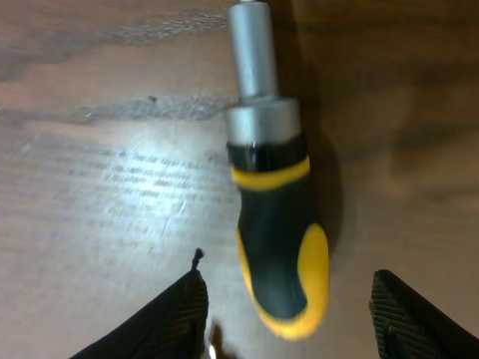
(1) State the gripper-frame displacement from the fingertips to the screwdriver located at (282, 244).
Solution: Left by 1 millimeter; up by 11 millimeters; forward by 10 millimeters
